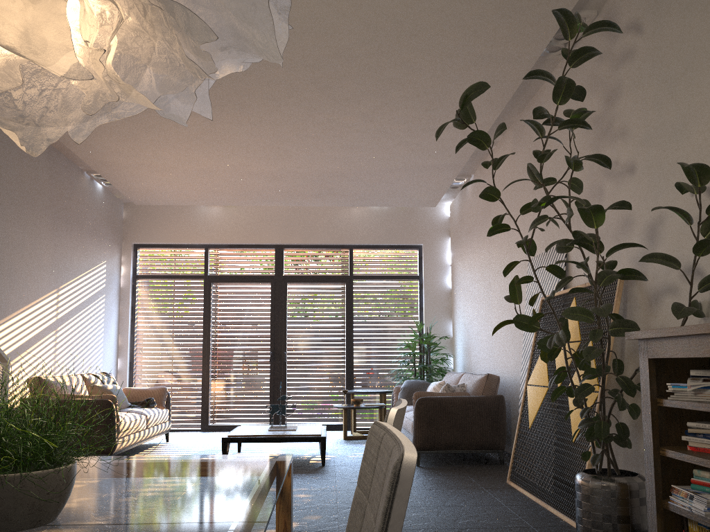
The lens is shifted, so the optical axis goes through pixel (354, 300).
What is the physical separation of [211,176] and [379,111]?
290cm

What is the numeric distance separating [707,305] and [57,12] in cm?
318

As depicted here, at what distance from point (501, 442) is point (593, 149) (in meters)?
3.04

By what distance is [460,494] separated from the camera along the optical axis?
15.7 feet

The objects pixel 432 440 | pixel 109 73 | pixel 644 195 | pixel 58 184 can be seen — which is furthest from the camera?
pixel 58 184

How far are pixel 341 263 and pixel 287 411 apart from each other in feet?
11.8

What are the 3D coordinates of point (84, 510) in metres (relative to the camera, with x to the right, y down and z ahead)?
(-0.56, 0.44, 1.28)

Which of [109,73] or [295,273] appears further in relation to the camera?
[295,273]

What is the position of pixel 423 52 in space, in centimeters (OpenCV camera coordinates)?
(53, -192, 477)

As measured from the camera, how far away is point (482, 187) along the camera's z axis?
305 inches

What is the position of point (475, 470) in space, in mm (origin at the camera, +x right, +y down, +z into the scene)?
(1162, 1636, 5895)

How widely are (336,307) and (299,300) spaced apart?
61 cm

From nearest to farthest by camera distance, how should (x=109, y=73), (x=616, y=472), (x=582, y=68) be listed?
(x=109, y=73) < (x=616, y=472) < (x=582, y=68)

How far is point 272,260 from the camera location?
9.78 meters

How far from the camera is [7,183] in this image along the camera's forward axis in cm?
611

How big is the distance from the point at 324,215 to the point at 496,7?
5766 millimetres

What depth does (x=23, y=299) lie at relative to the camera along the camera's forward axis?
21.1 feet

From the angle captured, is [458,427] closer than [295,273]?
Yes

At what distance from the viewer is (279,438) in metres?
6.16

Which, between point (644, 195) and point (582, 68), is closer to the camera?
point (644, 195)

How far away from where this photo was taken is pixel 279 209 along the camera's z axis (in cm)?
970

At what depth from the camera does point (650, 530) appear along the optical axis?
9.65 feet

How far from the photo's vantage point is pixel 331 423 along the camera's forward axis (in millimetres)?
9550
